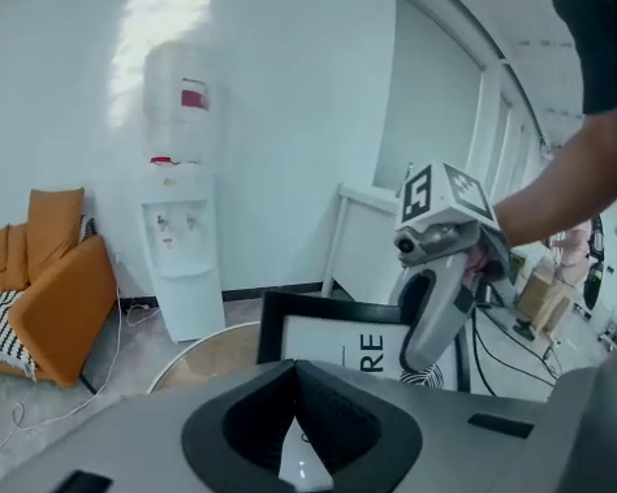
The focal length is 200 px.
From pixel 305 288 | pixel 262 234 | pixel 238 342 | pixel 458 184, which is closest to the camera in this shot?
pixel 458 184

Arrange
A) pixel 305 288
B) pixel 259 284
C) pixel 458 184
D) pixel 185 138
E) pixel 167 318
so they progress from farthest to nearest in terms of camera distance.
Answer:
pixel 305 288 → pixel 259 284 → pixel 167 318 → pixel 185 138 → pixel 458 184

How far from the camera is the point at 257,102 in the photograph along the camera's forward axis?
85.2 cm

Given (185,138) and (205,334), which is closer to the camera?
(185,138)

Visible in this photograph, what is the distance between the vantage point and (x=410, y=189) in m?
0.203

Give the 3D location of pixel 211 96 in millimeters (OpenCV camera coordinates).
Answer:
(-369, -606, 636)

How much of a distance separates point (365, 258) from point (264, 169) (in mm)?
745

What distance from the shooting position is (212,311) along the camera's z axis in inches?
34.16

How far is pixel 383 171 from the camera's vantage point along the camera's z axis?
4.917ft

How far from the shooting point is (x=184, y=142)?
2.003ft

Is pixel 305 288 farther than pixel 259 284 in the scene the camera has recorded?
Yes

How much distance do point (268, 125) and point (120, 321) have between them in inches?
55.39

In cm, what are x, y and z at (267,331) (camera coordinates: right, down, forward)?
(-2.7, 5.7, 12.2)

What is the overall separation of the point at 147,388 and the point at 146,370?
0.336 ft

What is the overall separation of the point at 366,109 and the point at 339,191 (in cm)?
54.6

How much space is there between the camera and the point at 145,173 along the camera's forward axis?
0.547 m

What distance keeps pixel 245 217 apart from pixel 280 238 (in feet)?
0.842

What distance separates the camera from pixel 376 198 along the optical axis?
98.0 cm

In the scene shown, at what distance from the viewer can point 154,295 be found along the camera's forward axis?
1004 mm

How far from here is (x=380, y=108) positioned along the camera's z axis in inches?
43.97

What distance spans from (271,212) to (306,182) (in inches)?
10.62

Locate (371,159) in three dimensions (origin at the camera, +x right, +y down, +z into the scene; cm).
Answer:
(41.9, -58.1, 124.4)
